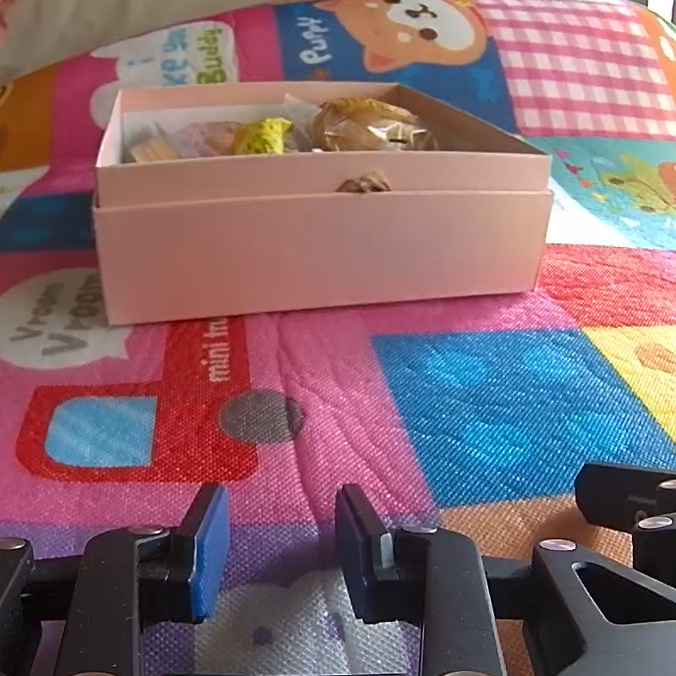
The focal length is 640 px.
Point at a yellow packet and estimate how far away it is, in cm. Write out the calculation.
Position in the image: (263, 135)
Edges: (232, 137), (287, 135)
Apparent size = sqrt((287 - 232)^2 + (137 - 135)^2) = 55 px
Actual size: about 3.0 cm
Depth = focal length * actual size / apparent size = 640 * 3.0 / 55 = 34.9 cm
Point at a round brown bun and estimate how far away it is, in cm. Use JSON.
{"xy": [365, 122], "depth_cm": 33.3}
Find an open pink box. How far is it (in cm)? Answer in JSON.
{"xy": [320, 241], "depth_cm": 24.6}
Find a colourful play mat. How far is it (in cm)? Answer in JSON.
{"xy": [489, 402], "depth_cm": 21.7}
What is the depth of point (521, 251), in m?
0.267
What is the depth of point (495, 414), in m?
0.211
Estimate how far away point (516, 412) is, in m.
0.212
